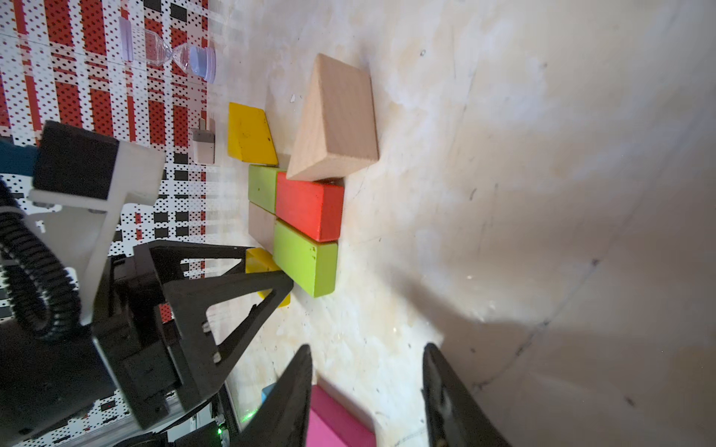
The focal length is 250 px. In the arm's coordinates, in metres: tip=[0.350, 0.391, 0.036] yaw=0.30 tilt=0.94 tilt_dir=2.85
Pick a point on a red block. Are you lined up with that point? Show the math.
Red block: at (309, 202)
Going straight down, the gripper lands at: (405, 341)
Gap right in the image ≈ -0.055 m
Gap up in the image ≈ 0.060 m
Image right, in the arm's axes = (cos(yaw), sin(yaw)) = (cos(0.30), sin(0.30)) = (0.955, 0.296)
Image up, in the arm's axes = (-sin(yaw), cos(yaw)) = (-0.296, 0.955)
Move = gap right · image right + gap up · image up = -0.055 · (0.955, 0.296) + 0.060 · (-0.296, 0.955) = (-0.070, 0.041) m
Goal = tip + move = (0.350, 0.391) + (-0.070, 0.041) = (0.280, 0.432) m
Length of the move = √((-0.070)² + 0.041²) = 0.081 m
Lined up (within 0.02 m)? 0.081 ≥ 0.02, so no
